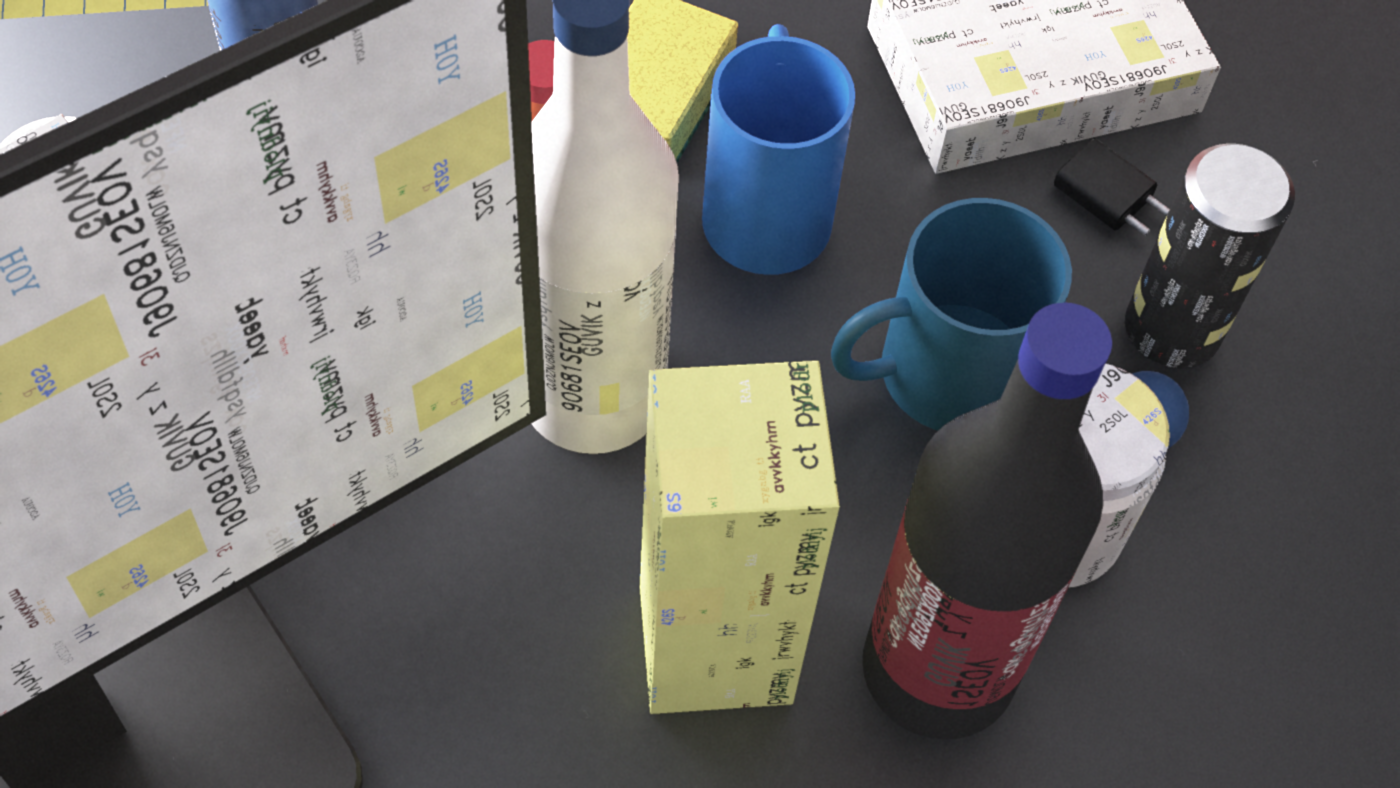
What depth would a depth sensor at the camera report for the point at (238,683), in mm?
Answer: 909
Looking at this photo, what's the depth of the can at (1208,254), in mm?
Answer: 941
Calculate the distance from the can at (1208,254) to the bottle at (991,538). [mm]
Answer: 262
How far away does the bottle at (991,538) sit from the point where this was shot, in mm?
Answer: 753
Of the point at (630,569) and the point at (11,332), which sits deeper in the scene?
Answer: point at (630,569)
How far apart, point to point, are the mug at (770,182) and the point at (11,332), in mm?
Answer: 455
